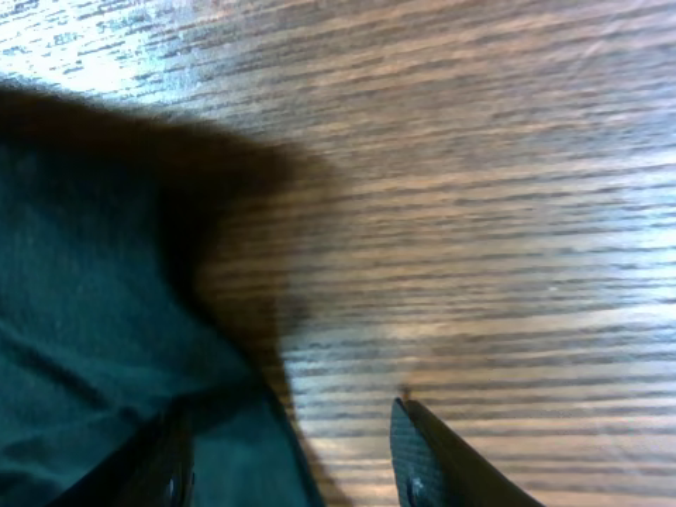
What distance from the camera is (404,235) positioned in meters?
0.08

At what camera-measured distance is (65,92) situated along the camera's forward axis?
77 mm

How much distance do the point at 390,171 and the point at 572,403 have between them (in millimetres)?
59

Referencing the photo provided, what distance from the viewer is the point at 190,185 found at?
0.08 m

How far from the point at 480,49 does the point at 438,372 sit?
0.196ft

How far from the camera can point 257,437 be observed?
0.11m

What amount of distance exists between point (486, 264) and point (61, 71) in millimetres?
81

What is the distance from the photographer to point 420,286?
8.6cm

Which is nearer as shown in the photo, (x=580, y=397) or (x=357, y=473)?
(x=580, y=397)

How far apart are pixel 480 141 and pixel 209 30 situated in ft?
0.15

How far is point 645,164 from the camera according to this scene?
7.1cm

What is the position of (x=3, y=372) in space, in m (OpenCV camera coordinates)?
(-0.079, 0.028, 0.101)

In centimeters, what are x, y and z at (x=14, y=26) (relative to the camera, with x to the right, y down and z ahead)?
(-5.5, -3.9, 7.3)

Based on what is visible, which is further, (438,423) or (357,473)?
(357,473)

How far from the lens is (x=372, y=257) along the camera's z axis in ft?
0.28

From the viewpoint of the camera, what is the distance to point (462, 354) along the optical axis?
91mm

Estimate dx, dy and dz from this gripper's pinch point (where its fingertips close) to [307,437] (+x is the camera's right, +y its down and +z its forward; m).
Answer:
(0.000, 0.010, 0.015)

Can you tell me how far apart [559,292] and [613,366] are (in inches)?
0.77

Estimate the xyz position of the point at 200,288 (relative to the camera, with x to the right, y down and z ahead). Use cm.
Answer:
(-2.9, 0.7, 9.3)

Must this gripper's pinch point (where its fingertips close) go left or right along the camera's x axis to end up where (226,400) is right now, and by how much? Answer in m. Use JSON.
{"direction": "left", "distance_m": 0.018}

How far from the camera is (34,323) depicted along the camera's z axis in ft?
0.31

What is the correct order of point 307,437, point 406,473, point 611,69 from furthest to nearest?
point 307,437 > point 406,473 > point 611,69

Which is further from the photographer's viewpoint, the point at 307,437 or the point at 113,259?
the point at 307,437

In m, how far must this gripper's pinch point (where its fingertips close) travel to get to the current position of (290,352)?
0.01

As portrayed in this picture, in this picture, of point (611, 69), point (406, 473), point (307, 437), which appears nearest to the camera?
point (611, 69)

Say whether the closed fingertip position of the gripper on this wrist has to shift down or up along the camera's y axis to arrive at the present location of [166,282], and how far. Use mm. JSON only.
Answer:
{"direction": "up", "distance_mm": 29}
